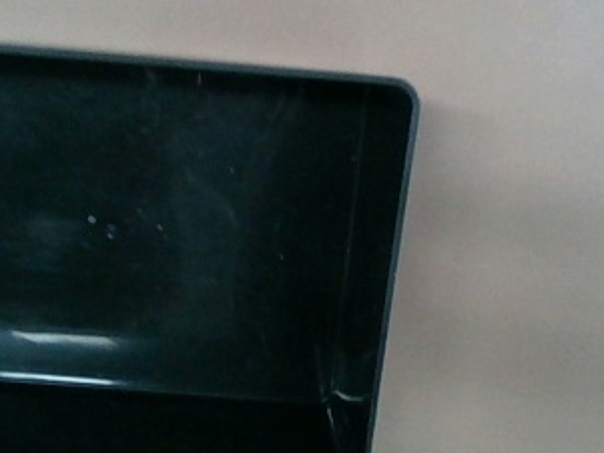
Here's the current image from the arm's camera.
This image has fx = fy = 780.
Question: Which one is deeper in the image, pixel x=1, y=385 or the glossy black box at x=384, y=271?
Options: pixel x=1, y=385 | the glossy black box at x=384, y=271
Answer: pixel x=1, y=385

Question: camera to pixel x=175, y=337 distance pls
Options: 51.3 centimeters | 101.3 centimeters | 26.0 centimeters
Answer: 51.3 centimeters

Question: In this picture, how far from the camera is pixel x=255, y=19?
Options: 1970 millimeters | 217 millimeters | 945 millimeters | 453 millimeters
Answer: 453 millimeters

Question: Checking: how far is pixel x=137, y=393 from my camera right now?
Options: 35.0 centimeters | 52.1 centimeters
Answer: 52.1 centimeters

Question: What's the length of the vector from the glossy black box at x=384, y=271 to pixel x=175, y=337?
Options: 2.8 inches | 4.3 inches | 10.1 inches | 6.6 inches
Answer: 6.6 inches

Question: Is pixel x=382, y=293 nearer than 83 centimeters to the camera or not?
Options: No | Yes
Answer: Yes

